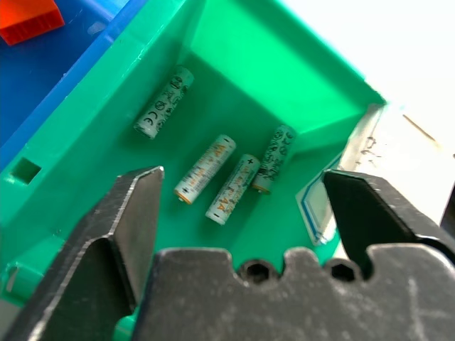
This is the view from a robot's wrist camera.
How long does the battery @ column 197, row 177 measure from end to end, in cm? Roughly 6 centimetres.
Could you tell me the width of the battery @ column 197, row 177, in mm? I'd put it at 16 millimetres.
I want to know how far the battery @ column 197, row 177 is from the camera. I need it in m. Its depth is about 0.21 metres.
